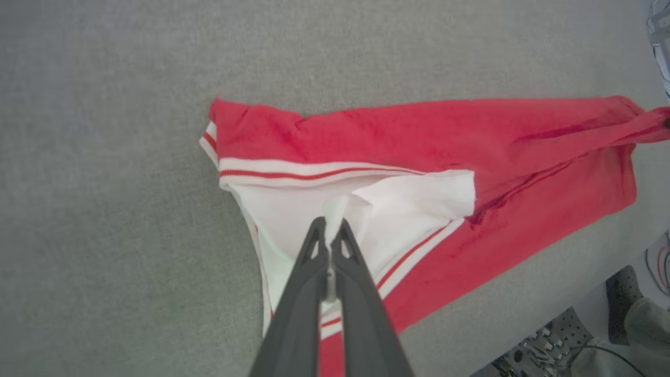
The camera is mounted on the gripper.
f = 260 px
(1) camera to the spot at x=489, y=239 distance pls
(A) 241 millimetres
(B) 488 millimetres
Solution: (A) 241 millimetres
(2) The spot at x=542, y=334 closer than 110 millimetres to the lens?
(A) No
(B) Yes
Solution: (A) No
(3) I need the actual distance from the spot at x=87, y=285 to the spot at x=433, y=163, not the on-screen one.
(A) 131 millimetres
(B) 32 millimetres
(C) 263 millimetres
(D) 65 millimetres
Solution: (C) 263 millimetres
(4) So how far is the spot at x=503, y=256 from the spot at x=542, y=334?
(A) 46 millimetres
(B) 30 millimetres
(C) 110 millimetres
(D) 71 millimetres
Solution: (C) 110 millimetres
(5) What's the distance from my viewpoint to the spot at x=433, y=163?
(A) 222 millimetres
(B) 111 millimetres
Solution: (A) 222 millimetres
